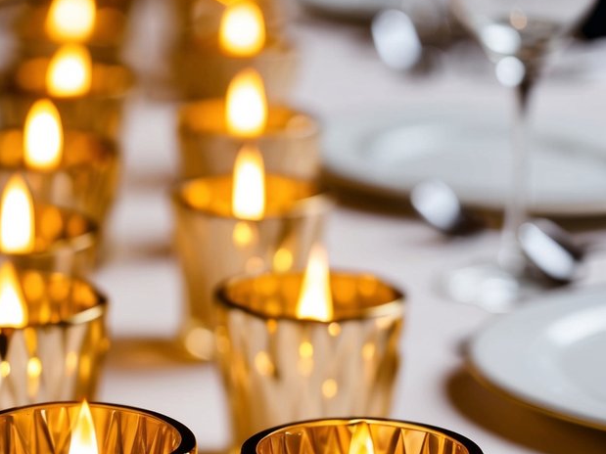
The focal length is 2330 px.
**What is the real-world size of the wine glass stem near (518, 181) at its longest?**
0.089 m, roughly.

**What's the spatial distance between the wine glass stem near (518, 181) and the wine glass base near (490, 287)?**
It comes to 0.052 m.

